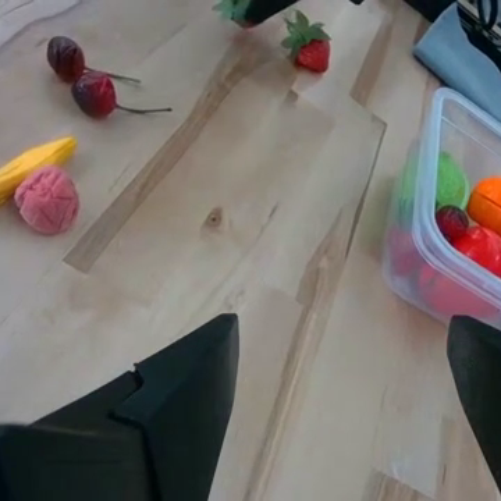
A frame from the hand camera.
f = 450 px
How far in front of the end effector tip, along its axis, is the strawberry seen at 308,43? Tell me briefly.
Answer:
Close to 29.6 cm.
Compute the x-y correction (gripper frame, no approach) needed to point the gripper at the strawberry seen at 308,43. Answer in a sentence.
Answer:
You'd move 0.8 cm left and 9.2 cm up.
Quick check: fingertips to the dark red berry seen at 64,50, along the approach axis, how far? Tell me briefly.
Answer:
Something like 16.7 cm.
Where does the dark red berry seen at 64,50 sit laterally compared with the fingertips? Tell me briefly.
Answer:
Close to 14.0 cm left.
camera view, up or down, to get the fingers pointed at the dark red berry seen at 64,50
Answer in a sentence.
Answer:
Nudge it up.
